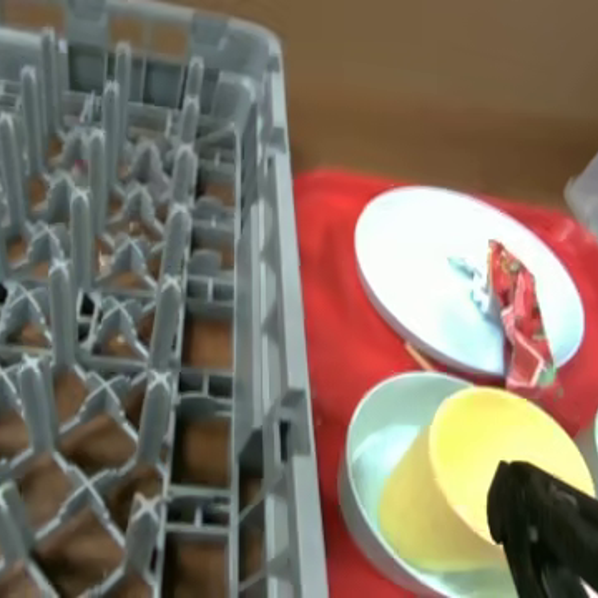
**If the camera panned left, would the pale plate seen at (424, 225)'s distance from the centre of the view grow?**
yes

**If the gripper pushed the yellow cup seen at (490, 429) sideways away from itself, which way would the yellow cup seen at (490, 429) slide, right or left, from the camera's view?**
right

